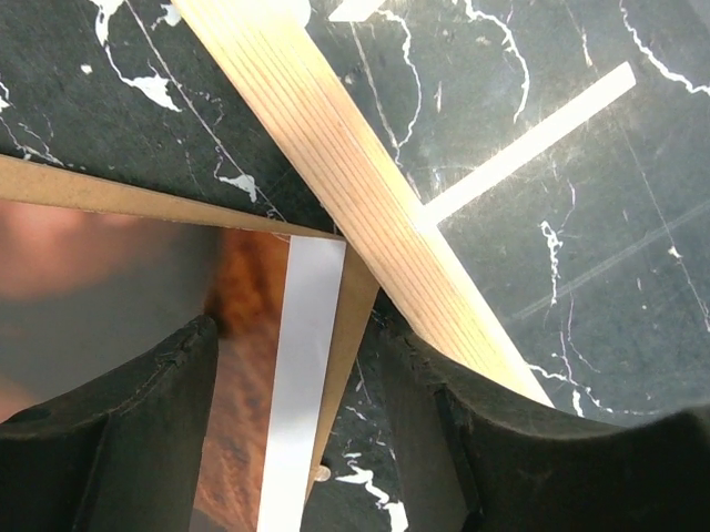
So how far away from us is the spot at (487, 358) in this picture, in cm?
Answer:
15.2 centimetres
Please compare the spot at (409, 411) and the spot at (120, 339) and say which is nearer to the camera.
Answer:
the spot at (409, 411)
What's the camera's distance to the spot at (191, 356), in cm?
Answer:
11.0 centimetres
So how far away from us is the spot at (628, 328) in this picture, in cm?
Answer:
15.6 centimetres
is the camera less than 32 centimetres away from the spot at (129, 274)
(Y/N)
Answer:
Y
